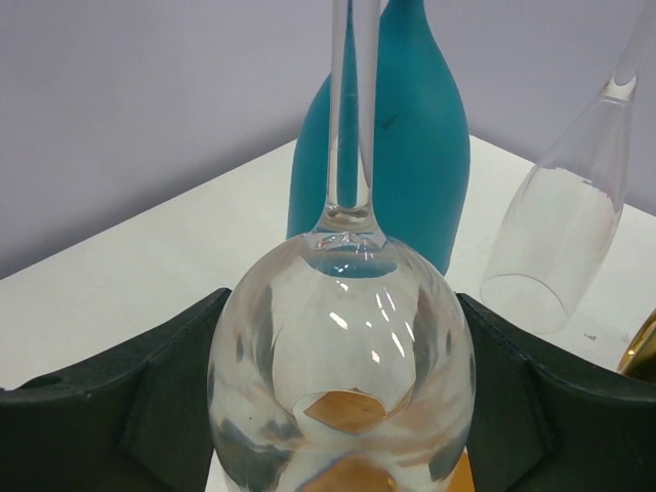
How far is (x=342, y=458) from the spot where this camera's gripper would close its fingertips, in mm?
66

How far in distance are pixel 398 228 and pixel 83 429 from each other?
136 millimetres

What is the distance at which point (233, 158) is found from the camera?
0.589m

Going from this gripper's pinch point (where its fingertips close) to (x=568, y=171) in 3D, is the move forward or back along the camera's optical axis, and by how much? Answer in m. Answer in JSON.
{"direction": "forward", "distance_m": 0.059}

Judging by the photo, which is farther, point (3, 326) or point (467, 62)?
point (467, 62)

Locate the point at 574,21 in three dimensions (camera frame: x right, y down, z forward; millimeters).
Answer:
(312, -284, 540)

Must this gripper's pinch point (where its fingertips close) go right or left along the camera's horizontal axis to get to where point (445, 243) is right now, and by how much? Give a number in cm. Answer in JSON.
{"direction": "right", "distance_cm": 4.8}

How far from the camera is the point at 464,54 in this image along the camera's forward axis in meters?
0.658

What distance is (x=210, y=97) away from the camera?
51.5 cm

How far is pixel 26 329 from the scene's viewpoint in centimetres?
38.2

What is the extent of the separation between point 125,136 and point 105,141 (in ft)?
0.068

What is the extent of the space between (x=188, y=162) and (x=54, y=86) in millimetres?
169

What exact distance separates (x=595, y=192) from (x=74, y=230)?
0.467 meters

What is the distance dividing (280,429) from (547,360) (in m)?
0.055

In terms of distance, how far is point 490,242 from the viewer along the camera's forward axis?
0.511 m

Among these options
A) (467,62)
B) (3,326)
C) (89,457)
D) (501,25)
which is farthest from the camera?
(467,62)

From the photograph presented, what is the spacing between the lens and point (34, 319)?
1.278ft

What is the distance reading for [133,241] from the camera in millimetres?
467

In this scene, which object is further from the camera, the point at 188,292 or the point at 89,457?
the point at 188,292

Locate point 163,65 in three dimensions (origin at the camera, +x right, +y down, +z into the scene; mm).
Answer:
(-163, -180, 450)

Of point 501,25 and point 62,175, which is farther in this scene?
point 501,25

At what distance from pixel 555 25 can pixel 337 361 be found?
2.072ft

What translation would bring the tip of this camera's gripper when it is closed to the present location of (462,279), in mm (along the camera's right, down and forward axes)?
(138, 17, 313)

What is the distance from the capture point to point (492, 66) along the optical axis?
63.9cm

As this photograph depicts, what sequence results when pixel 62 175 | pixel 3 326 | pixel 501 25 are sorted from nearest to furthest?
pixel 3 326 < pixel 62 175 < pixel 501 25

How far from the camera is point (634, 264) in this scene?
500 millimetres

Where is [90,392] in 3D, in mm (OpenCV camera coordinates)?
(-36, 22, 68)
